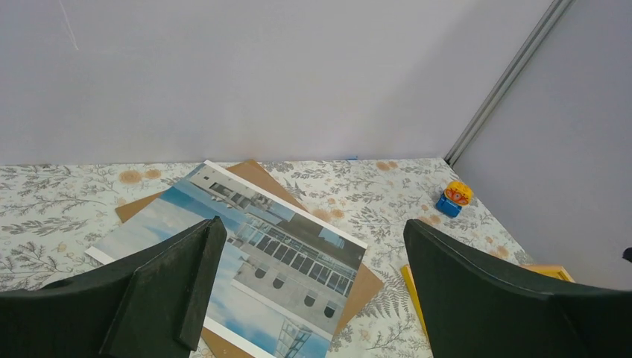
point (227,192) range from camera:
26in
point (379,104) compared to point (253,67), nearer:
Point (253,67)
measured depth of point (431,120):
35in
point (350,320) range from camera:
21in
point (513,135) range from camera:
34in
